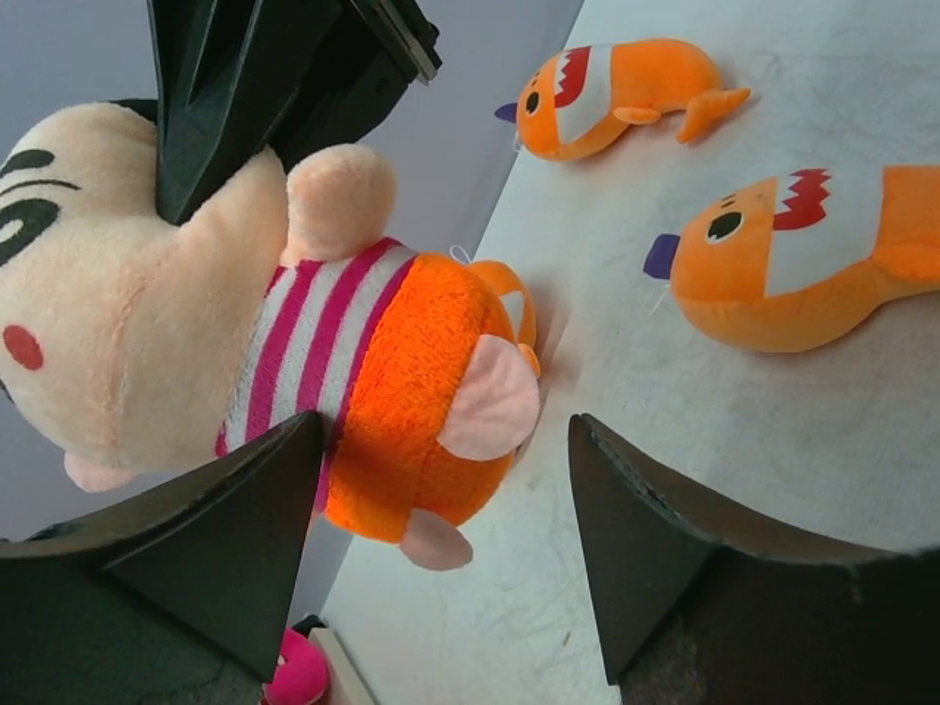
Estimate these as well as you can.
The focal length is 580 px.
Question: Is the orange shark located at (790, 260) leftwards compared to the claw? (Y/N)
Answer: N

Question: how far is the orange shark located at (790, 260) in front of gripper along the direction its pointing
Report lengths in inches.
Answer: 5.9 inches more.

